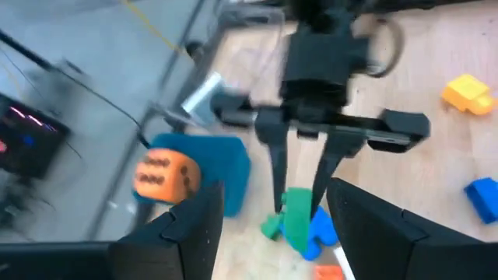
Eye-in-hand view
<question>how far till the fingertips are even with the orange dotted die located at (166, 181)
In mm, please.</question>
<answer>About 249 mm.</answer>
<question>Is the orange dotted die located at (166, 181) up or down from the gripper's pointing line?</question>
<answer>Down.</answer>
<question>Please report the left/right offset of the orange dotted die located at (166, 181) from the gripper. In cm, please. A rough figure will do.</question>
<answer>14 cm left.</answer>
